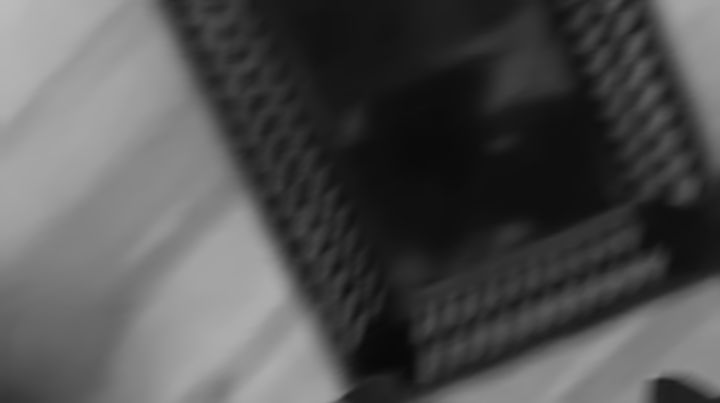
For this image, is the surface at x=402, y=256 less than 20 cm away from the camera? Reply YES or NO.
NO.
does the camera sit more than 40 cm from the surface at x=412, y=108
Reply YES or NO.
NO.
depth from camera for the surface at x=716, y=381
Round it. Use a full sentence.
The camera is separated from the surface at x=716, y=381 by 27 cm.
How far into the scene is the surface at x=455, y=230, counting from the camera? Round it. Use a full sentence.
Judging by eye, the surface at x=455, y=230 is 27 cm from the camera.
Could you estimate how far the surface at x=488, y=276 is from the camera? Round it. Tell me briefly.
The depth of the surface at x=488, y=276 is 27 cm.
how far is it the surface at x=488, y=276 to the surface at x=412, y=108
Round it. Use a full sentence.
The distance of the surface at x=488, y=276 from the surface at x=412, y=108 is about 6 cm.
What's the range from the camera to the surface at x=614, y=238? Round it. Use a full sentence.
The photo places the surface at x=614, y=238 at a depth of 25 cm.
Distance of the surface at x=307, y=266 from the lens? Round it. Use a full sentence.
Seen from the camera, the surface at x=307, y=266 lies at a depth of 24 cm.
